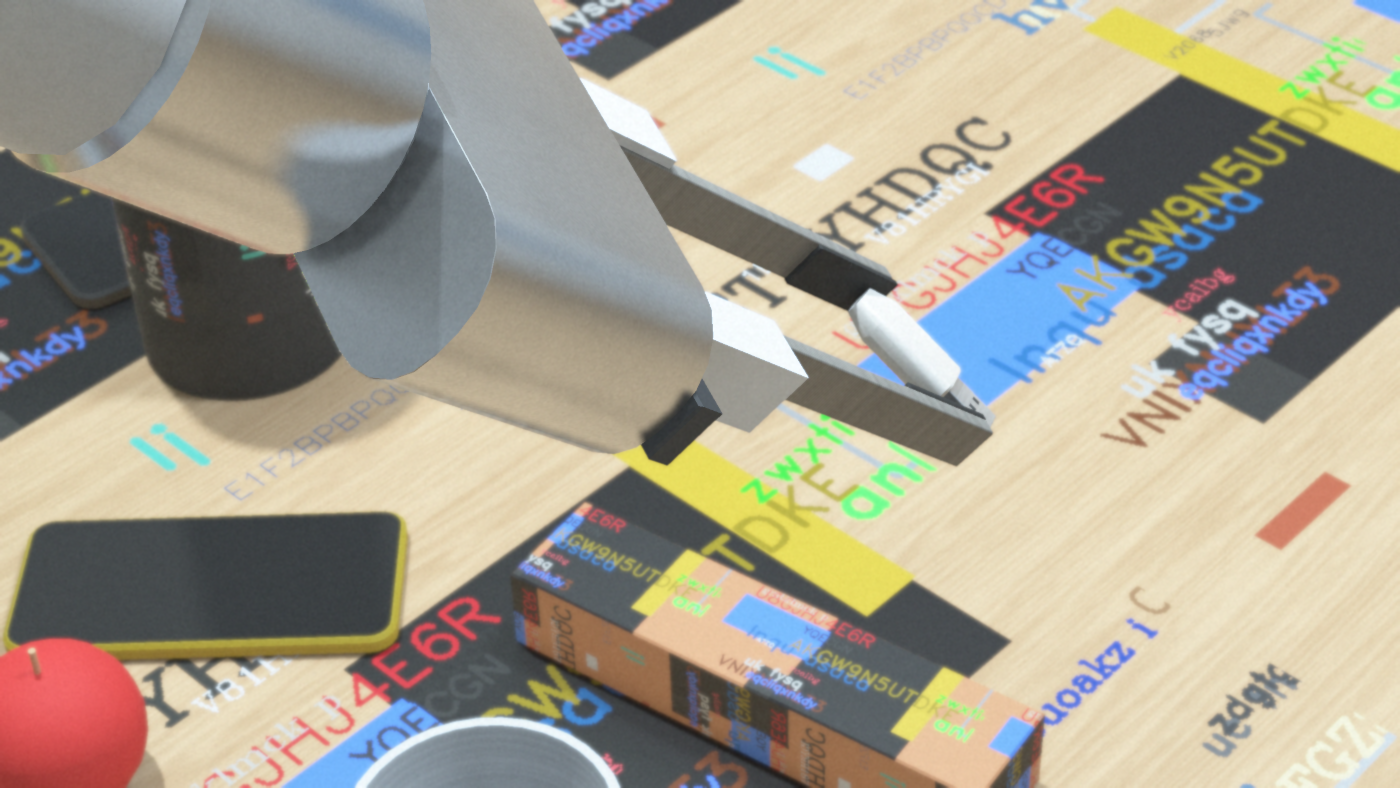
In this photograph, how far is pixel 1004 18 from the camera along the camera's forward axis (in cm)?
125.6

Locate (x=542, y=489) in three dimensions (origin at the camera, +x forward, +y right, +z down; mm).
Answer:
(1006, -62, 38)

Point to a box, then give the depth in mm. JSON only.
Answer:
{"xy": [763, 666], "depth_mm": 883}

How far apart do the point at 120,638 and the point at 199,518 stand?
66 mm

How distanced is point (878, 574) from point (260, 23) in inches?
24.94

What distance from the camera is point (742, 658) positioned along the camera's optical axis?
34.88 inches

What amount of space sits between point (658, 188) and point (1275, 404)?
60.1 centimetres

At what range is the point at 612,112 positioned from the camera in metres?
0.474

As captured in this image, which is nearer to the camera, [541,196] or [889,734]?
[541,196]

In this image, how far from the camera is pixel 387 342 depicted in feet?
1.245

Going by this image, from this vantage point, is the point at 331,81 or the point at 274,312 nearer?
the point at 331,81

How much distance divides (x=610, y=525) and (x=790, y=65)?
0.364 m

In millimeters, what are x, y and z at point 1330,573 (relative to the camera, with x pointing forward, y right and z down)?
(960, 236, 67)

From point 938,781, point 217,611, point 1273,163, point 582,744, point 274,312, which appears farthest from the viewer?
point 1273,163

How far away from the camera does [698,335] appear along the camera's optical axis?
407 mm

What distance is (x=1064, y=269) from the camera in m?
1.104

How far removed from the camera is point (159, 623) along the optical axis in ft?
3.098

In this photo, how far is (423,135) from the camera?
0.385 m
